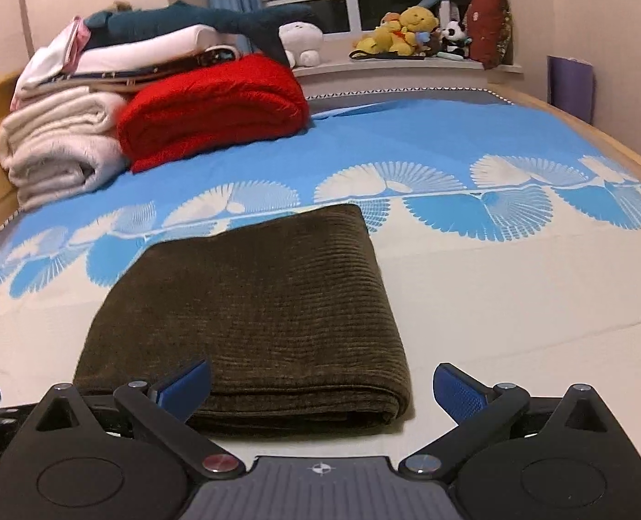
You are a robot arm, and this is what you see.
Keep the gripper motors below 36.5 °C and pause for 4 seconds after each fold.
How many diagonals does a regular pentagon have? A regular pentagon has five diagonals.
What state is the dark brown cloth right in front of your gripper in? It is folded into a neat, flat bundle.
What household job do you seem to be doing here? Folding and stacking blankets.
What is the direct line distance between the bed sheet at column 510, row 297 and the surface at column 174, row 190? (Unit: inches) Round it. The estimated distance from the surface at column 174, row 190 to the bed sheet at column 510, row 297 is 30 inches.
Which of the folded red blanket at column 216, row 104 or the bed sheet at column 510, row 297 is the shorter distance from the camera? Looking at the folded red blanket at column 216, row 104 and the bed sheet at column 510, row 297, the camera sits closer to the bed sheet.
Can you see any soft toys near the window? Yes, there are several.
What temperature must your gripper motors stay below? They must stay below 36.5 °C.
